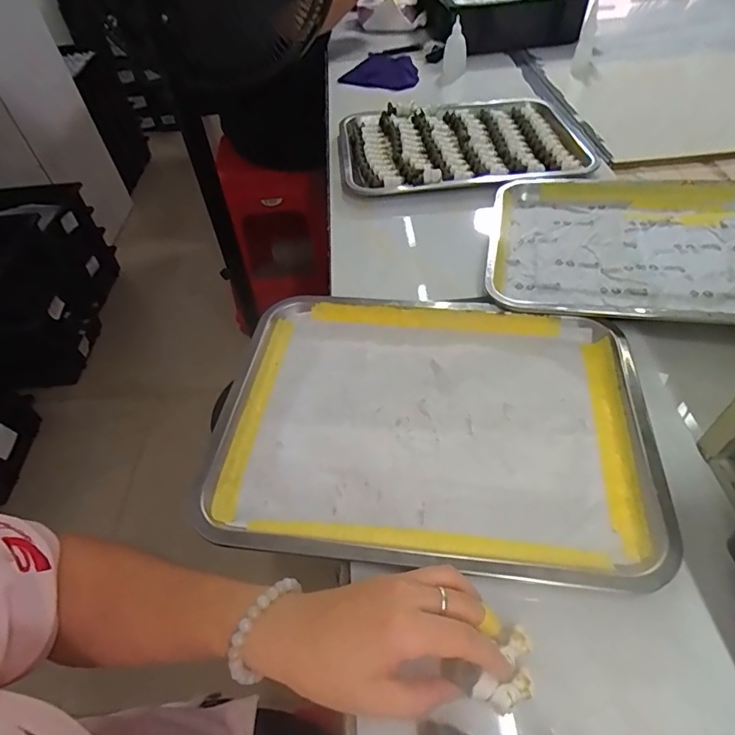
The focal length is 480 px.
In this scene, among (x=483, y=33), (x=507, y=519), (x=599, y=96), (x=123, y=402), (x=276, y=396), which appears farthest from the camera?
(x=123, y=402)

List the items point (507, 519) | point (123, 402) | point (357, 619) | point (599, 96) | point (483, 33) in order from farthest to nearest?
point (123, 402), point (483, 33), point (599, 96), point (507, 519), point (357, 619)

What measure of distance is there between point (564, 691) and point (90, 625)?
0.990ft

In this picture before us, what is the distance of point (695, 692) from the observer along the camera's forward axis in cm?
28.0

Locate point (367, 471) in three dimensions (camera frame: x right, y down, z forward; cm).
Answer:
(0.0, 8.3, 38.0)

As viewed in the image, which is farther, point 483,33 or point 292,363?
point 483,33

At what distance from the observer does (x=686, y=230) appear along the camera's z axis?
0.541m

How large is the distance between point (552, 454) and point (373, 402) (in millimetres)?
155

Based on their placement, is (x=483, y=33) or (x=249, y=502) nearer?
(x=249, y=502)

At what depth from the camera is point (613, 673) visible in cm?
28.8

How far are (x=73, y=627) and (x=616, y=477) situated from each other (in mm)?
394

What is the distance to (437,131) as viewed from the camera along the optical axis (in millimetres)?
734

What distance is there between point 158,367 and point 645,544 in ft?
5.249

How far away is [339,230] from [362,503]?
0.412 meters

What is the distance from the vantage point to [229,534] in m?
0.345

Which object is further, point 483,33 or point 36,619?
point 483,33

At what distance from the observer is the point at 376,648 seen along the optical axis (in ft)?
0.825

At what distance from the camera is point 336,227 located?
65.9 centimetres

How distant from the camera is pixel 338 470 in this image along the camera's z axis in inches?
15.16

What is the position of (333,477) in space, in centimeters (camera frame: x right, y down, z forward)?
(-2.7, 8.8, 38.1)

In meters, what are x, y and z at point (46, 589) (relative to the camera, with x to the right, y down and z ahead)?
(-0.195, 0.135, 0.294)

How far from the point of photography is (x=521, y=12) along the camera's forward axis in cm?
97.5

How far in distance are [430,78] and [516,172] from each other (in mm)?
425
